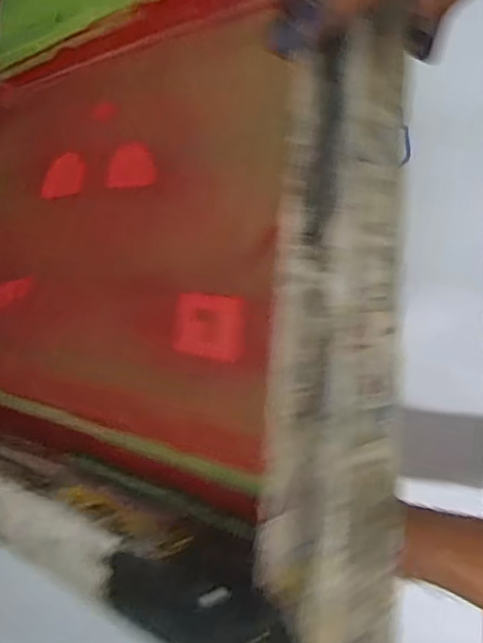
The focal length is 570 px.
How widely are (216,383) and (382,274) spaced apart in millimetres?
122

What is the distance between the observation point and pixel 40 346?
43.1cm

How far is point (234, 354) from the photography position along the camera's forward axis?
0.29 meters

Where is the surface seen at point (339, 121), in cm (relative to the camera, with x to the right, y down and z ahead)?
(3.4, -7.1, 19.1)

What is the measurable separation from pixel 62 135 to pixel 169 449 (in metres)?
0.24

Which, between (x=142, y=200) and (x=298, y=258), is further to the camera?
(x=142, y=200)

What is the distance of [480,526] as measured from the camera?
411mm

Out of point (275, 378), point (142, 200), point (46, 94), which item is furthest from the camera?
point (46, 94)

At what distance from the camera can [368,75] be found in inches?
7.52

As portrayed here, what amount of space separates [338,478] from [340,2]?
0.525 feet

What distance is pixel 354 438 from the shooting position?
20.1 centimetres

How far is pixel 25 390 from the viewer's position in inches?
17.48

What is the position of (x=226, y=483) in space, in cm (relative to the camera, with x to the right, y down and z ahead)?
(-0.2, 7.1, 29.6)

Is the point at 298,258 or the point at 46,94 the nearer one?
the point at 298,258

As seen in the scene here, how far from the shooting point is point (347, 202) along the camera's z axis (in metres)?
0.19

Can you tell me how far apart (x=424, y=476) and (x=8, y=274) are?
0.38 meters

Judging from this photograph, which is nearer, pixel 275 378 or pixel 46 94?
pixel 275 378

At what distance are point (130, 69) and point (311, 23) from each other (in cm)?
21.5

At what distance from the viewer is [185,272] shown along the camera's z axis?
1.049ft

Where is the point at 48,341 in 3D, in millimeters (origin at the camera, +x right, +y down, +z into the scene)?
(-119, 6, 423)

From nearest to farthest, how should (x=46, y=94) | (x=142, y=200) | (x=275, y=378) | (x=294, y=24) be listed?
(x=294, y=24) → (x=275, y=378) → (x=142, y=200) → (x=46, y=94)

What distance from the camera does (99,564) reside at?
293 mm

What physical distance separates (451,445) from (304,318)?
1.230 ft
